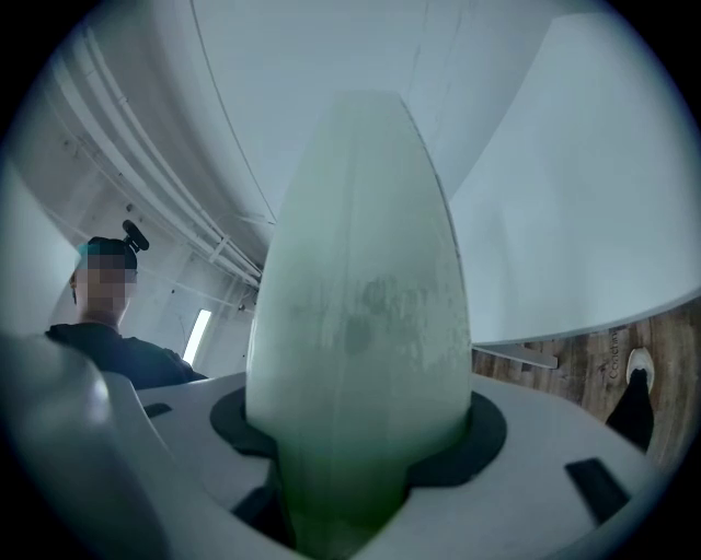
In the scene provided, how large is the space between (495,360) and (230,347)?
4217 millimetres

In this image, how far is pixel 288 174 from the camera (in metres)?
0.997

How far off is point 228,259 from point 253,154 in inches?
63.59

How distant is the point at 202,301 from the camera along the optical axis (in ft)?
7.292

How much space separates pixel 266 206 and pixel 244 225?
2.756 feet

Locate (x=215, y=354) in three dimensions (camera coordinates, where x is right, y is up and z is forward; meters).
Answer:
(-2.645, -1.499, 2.510)

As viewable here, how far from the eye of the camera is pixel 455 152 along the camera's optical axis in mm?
553

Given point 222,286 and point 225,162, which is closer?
point 225,162

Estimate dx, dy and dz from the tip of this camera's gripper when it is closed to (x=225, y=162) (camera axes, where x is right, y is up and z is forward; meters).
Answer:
(-1.025, 1.003, 0.884)

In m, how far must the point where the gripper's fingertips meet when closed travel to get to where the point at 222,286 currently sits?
3.546

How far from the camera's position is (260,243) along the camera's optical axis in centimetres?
238.9

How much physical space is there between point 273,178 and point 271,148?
277mm

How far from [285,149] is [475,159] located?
1.016 meters

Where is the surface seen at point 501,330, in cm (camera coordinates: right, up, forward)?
(26.7, -9.4, 22.8)

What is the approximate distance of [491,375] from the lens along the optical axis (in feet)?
2.628

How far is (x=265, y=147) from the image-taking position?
811 millimetres

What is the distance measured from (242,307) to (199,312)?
90.9cm

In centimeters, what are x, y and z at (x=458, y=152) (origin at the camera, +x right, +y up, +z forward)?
(47.2, 55.4, 54.6)

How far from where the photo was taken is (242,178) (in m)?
1.140

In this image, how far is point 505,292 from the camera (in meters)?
0.253

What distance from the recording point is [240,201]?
1.481m
